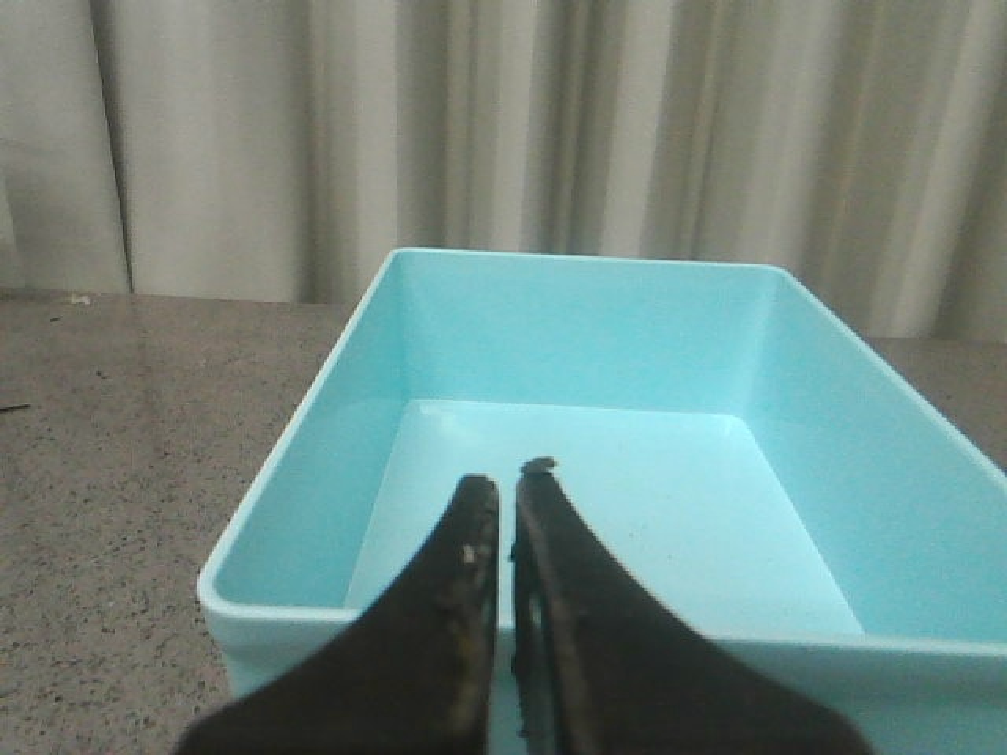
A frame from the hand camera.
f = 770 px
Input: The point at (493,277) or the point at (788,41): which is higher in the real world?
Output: the point at (788,41)
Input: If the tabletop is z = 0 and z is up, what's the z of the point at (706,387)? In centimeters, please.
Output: 2.9 centimeters
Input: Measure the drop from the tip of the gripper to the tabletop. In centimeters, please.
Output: 16.0 centimeters
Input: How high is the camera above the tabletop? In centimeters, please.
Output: 23.5 centimeters
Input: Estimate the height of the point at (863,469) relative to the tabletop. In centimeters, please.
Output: 6.5 centimeters
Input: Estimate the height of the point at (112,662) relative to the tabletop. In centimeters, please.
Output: 0.0 centimeters
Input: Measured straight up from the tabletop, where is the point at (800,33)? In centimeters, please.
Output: 23.9 centimeters
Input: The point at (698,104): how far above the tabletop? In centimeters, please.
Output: 18.2 centimeters
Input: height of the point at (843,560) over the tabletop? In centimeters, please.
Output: 2.3 centimeters
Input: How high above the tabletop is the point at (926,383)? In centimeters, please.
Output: 0.0 centimeters
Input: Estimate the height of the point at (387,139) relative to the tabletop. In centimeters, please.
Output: 14.5 centimeters
